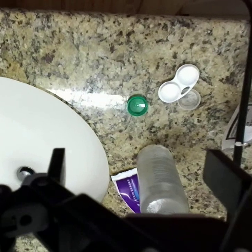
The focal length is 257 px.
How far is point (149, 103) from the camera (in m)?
0.387
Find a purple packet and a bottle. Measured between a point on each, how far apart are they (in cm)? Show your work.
Purple packet: at (128, 189), depth ≈ 43.0 cm
Bottle: at (160, 178), depth ≈ 32.1 cm
Offset in the image plane ≈ 4.6 cm
Depth offset = 43.0 − 32.1 = 10.9 cm
Total distance = √(offset in the image plane² + depth offset²) = √(4.6² + 10.9²) = 11.8 cm
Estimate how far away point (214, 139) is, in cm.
39.5
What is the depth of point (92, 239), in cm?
8.1
